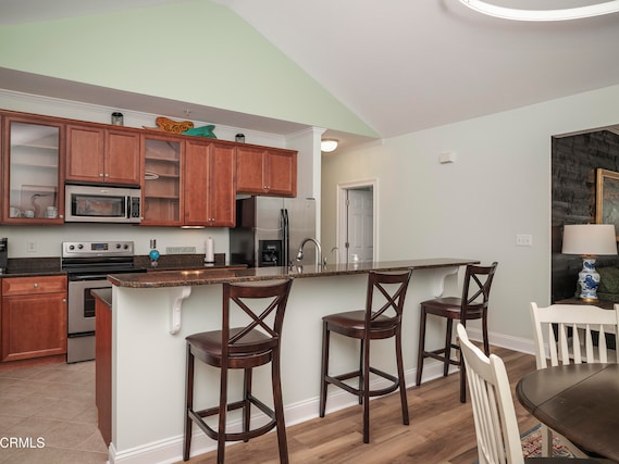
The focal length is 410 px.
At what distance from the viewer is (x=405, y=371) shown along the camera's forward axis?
132 inches

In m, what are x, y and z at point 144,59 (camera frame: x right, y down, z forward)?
(-1.61, -1.68, 3.90)

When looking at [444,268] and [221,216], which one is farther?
[221,216]

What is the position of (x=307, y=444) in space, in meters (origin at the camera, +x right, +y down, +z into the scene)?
(-0.01, 1.27, 2.42)

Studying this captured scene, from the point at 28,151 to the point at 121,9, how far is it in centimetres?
162

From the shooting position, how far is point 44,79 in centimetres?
354

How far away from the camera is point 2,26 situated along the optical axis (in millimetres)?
3267

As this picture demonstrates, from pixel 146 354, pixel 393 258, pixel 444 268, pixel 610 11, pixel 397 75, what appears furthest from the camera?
pixel 393 258

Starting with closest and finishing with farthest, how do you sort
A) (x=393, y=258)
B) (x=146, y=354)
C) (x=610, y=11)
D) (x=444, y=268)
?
1. (x=146, y=354)
2. (x=610, y=11)
3. (x=444, y=268)
4. (x=393, y=258)

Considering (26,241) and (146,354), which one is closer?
(146,354)

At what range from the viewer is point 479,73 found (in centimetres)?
417

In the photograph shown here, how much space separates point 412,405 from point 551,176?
285cm

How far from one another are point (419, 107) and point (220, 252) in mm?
3105

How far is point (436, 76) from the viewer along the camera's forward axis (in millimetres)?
4408

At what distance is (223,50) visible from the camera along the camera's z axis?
173 inches

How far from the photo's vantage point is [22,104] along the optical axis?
3960 millimetres

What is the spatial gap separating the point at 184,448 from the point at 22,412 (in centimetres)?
144

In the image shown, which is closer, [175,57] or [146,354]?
[146,354]

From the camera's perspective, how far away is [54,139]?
12.9ft

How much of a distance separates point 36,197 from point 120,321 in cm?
258

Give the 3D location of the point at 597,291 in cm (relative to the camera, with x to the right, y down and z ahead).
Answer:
(315, 65, 458)

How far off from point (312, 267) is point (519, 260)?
2808 millimetres

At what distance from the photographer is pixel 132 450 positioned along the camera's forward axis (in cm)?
212
